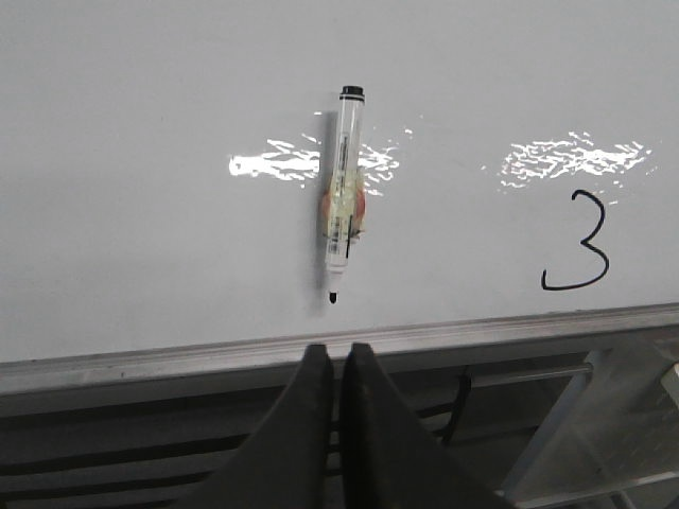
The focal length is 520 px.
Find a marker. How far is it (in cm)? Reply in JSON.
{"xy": [345, 180], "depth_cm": 31.7}
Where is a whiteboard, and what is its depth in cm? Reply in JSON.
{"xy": [166, 126], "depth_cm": 30.8}
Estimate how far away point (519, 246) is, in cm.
38.3
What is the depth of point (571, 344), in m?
0.423
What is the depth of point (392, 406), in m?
0.086
